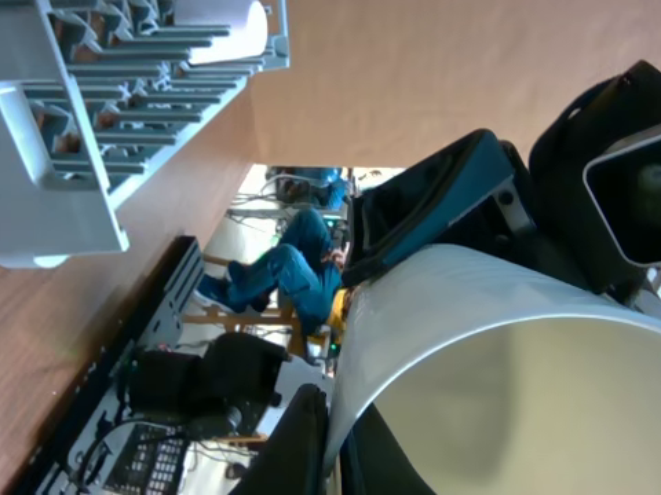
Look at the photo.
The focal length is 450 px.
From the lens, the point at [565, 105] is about 742 mm away.
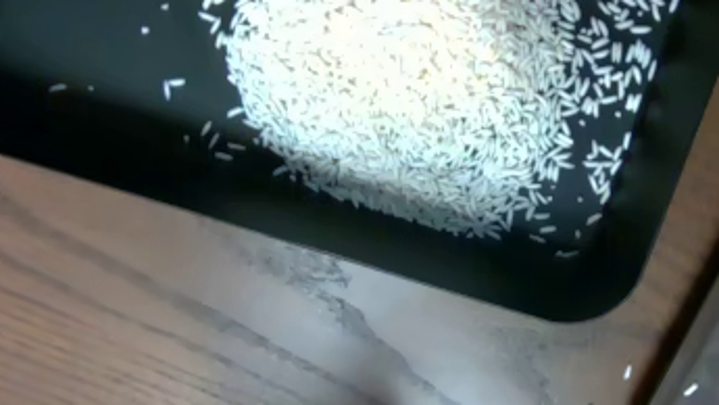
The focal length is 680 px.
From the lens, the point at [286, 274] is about 276 mm away.
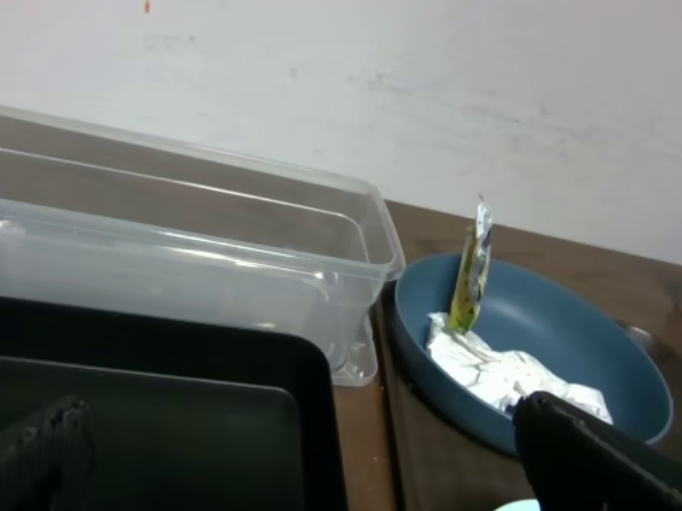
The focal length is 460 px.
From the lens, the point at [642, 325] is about 516 mm away.
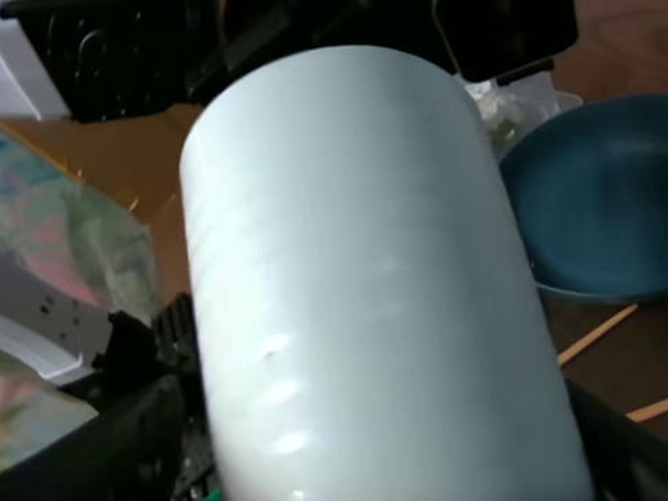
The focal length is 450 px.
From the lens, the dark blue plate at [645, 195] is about 363 mm away.
